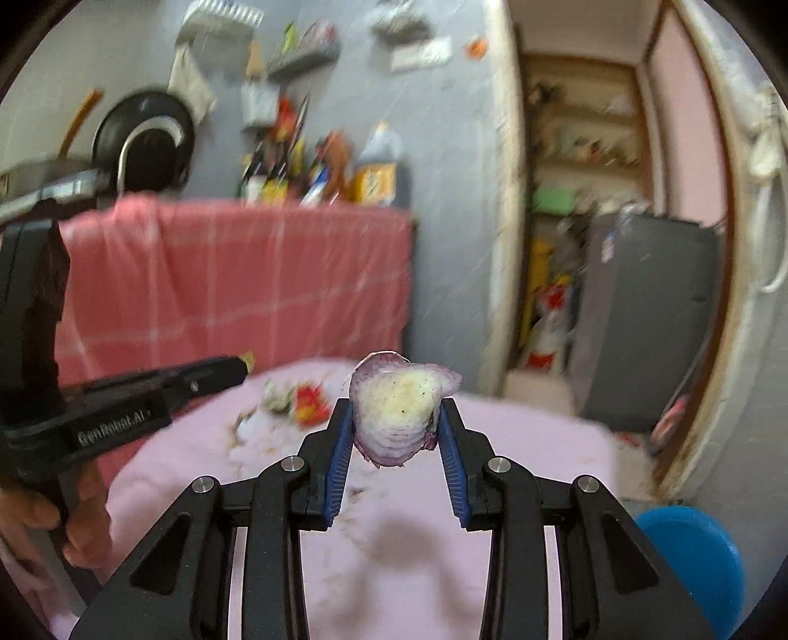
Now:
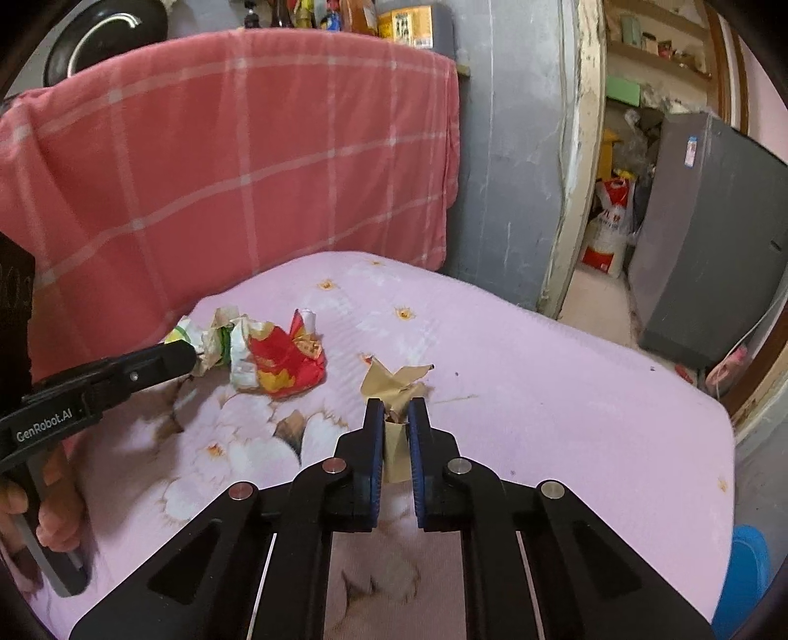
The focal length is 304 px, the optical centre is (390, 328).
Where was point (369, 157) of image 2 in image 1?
[346, 296]
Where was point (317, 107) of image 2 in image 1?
[318, 262]
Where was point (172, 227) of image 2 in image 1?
[230, 328]
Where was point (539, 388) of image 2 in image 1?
hidden
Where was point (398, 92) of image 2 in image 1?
[367, 248]
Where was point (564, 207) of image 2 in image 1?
[490, 322]
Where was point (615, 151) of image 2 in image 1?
[552, 261]
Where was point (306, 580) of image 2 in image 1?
on the gripper
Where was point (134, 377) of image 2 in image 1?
moved
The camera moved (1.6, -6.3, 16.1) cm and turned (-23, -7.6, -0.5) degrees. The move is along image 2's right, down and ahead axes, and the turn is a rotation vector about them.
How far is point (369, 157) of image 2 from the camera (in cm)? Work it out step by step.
Match in image 1: (346, 296)
Lens distortion: too large to triangulate
Depth ≈ 32.2 cm
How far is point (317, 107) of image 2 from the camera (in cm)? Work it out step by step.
Match in image 1: (318, 262)
Lens distortion: too large to triangulate
Depth ≈ 23.0 cm
